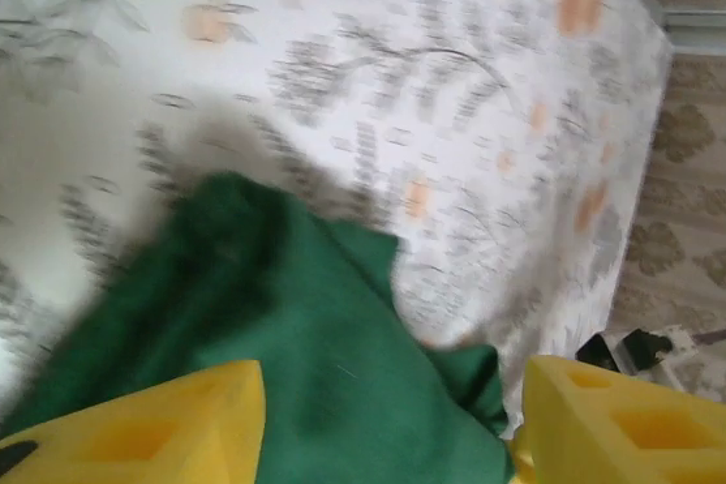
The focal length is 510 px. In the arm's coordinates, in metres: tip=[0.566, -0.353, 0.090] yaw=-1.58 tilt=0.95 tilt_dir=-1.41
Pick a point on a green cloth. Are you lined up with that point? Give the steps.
Green cloth: at (314, 363)
Spot straight below the gripper: (280, 327)
Gap right in the image ≈ 0.009 m
Gap up in the image ≈ -0.015 m
Image right, in the arm's axes = (cos(yaw), sin(yaw)) = (cos(-1.58), sin(-1.58)) = (-0.009, -1.000)
Image up, in the arm's axes = (-sin(yaw), cos(yaw)) = (1.000, -0.009)
Move = gap right · image right + gap up · image up = 0.009 · (-0.009, -1.000) + (-0.015) · (1.000, -0.009) = (-0.015, -0.009) m
New position = tip + move = (0.566, -0.353) + (-0.015, -0.009) = (0.551, -0.362) m
Length of the move = √((-0.015)² + (-0.009)²) = 0.017 m
Lined up (within 0.02 m)? 0.017 < 0.02, so yes
